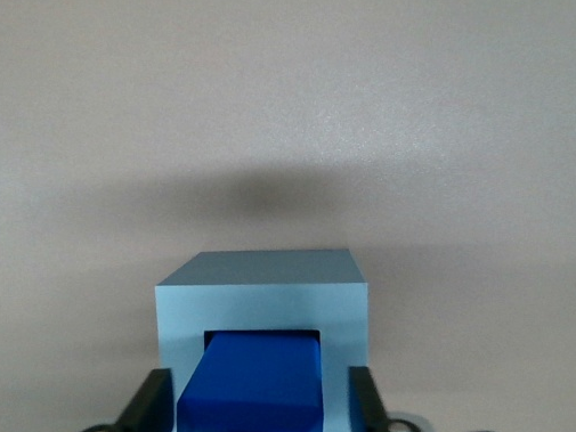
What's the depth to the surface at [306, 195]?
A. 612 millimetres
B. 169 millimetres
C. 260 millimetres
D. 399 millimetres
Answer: C
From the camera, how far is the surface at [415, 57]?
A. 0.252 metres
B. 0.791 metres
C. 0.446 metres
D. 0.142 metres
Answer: A
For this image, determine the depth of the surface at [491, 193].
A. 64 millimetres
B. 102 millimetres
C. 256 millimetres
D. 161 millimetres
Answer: C
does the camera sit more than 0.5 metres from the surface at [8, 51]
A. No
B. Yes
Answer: A
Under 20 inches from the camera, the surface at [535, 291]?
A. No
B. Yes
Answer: B
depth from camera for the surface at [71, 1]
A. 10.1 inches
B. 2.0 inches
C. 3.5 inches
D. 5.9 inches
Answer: A
